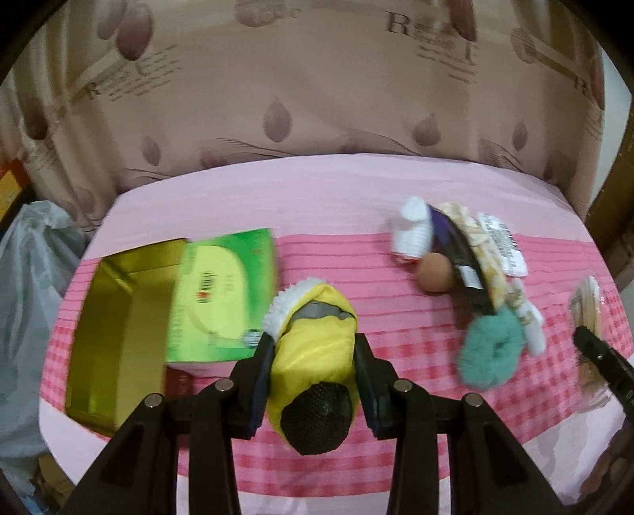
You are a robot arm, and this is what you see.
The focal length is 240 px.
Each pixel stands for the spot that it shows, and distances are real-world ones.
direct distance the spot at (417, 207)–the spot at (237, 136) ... 35.4 cm
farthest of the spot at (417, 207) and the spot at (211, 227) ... The spot at (211, 227)
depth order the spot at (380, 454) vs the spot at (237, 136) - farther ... The spot at (237, 136)
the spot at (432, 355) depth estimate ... 21.8 cm
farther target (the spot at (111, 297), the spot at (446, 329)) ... The spot at (111, 297)
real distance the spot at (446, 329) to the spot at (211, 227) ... 34.9 cm
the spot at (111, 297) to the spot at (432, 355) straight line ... 44.1 cm
